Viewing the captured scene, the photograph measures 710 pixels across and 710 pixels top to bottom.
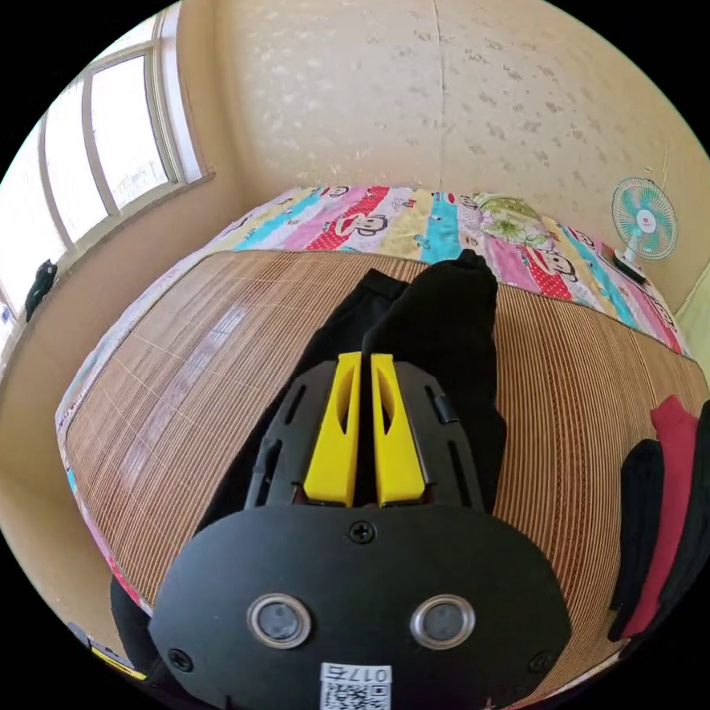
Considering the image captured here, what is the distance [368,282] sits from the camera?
373 millimetres

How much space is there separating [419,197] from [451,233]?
0.355 m

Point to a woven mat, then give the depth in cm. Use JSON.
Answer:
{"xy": [218, 352], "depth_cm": 37.2}

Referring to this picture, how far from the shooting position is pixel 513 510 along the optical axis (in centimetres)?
18.1

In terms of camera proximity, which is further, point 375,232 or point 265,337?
point 375,232

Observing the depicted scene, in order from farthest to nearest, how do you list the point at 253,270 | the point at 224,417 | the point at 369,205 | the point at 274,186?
the point at 274,186, the point at 369,205, the point at 253,270, the point at 224,417

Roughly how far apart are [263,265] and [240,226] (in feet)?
1.483

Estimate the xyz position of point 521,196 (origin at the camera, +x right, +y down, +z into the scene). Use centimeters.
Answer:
(71.4, -69.6, 66.8)

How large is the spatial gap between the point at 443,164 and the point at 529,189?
0.399 meters

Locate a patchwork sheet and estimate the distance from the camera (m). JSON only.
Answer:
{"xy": [395, 224], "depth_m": 0.613}

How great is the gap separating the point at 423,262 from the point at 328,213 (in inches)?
18.66

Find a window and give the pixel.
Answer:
(97, 150)

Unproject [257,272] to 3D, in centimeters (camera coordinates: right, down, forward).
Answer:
(-24.7, -20.9, 52.0)

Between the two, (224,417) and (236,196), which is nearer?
(224,417)

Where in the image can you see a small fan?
(644, 221)

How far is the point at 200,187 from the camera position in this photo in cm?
87.5

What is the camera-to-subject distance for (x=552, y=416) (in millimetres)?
236

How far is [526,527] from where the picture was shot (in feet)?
0.535

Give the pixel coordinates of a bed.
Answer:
(137, 416)

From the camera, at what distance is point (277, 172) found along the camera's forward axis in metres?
1.001

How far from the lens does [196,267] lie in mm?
617

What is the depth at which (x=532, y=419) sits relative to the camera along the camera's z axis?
241mm
